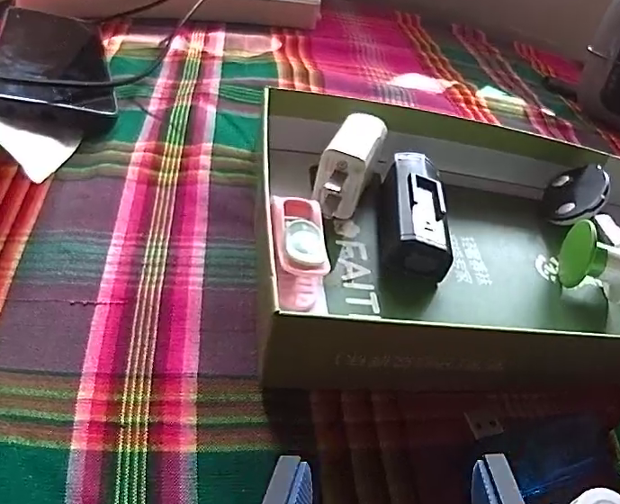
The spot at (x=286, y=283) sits 20.4 cm from the camera.
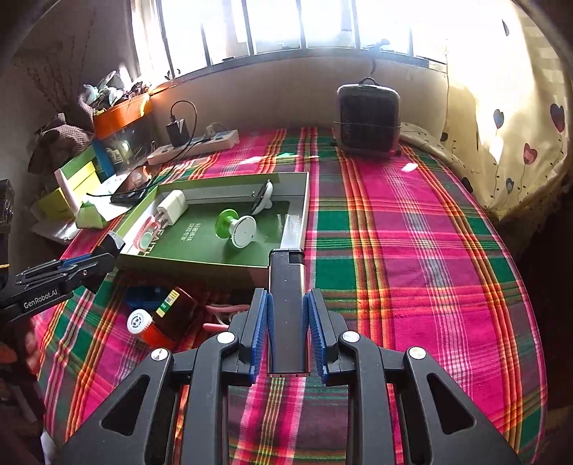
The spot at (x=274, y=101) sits 50.9 cm from the camera.
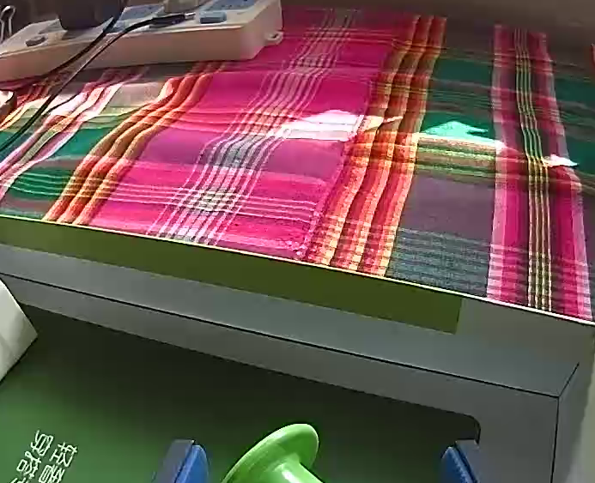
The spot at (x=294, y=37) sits 36.5 cm from the camera.
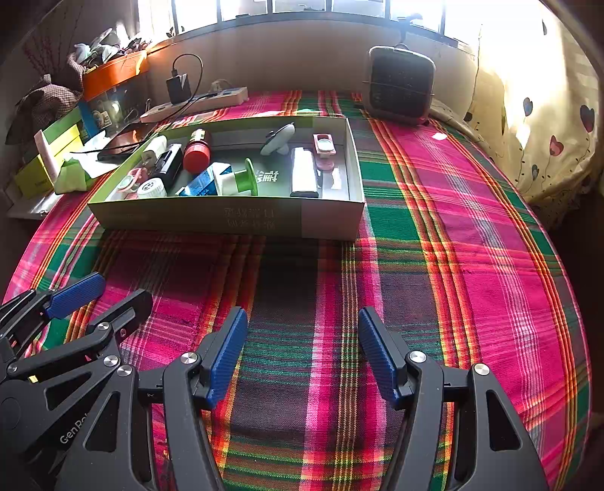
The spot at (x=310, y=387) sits 10.2 cm from the camera.
